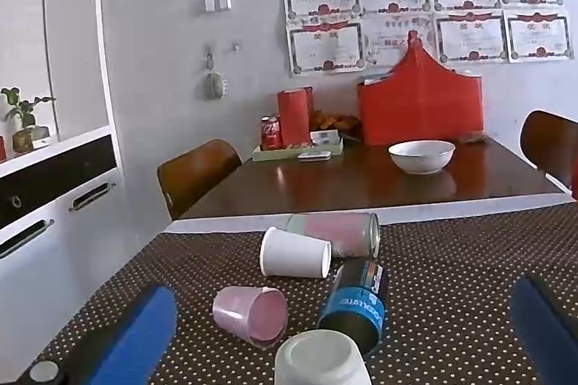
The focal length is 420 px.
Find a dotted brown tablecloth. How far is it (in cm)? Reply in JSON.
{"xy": [477, 355], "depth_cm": 39.1}
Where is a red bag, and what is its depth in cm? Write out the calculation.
Position in the image: (419, 108)
Edge pixels: (357, 92), (481, 83)
Size in the image = sqrt((481 - 357)^2 + (92 - 83)^2) = 124 px
Actual size ≈ 42.0 cm
Depth = focal length * actual size / size in the image = 420 * 42.0 / 124 = 142.3 cm
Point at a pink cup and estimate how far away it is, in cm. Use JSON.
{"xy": [251, 313], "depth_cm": 42.5}
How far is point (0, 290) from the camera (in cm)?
92.9
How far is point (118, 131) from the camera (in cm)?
169.4
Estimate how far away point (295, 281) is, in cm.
58.6
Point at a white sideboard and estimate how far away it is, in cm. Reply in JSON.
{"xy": [27, 205], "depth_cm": 111.2}
